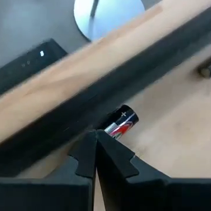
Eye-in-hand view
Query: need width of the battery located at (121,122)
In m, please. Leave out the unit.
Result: 0.013
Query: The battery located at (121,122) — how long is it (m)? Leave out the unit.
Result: 0.019
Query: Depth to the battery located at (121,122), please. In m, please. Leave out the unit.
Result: 0.100
